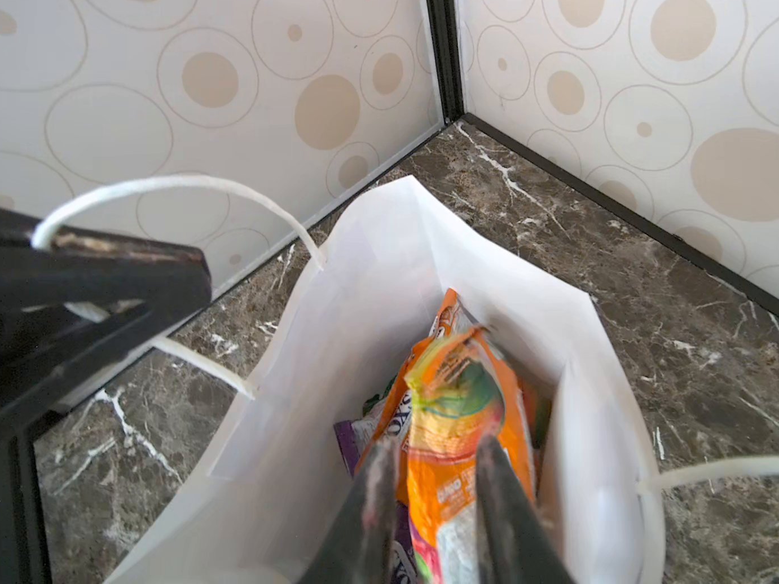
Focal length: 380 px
sensor-to-orange packet at pixel (460, 378) distance: 8.2in
the orange packet at pixel (460, 378) L/R of the fingertips: Right
